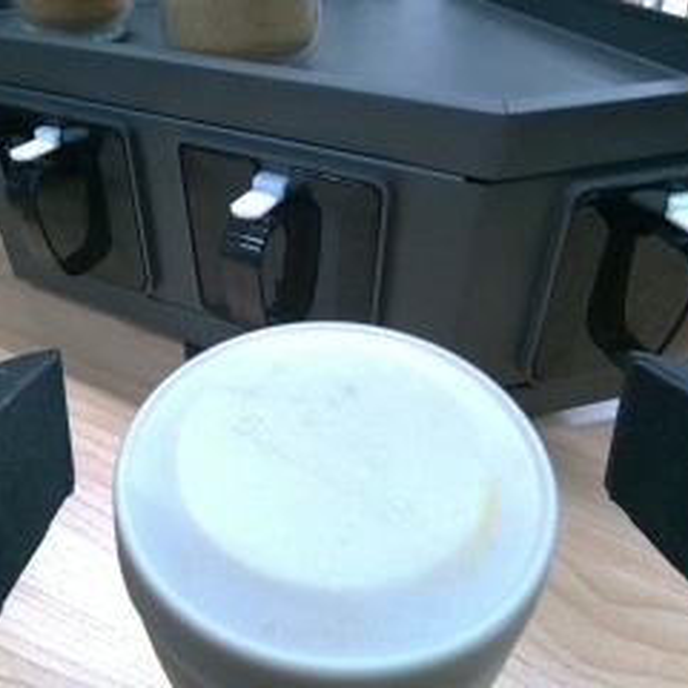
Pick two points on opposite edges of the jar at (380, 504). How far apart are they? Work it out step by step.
Real size ≈ 4.6 cm
Endpoints: (116, 504), (557, 504)
Apparent size = 557 − 116 = 441 px
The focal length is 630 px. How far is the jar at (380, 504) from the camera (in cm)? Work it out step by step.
Distance = focal length × real size ÷ apparent size = 630 × 4.6 ÷ 441 = 6.6 cm
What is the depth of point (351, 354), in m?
0.081
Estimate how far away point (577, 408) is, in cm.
22.5
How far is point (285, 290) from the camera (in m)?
0.198
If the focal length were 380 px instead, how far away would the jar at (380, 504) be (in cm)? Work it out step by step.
Distance = focal length × real size ÷ apparent size = 380 × 4.6 ÷ 441 = 4.0 cm
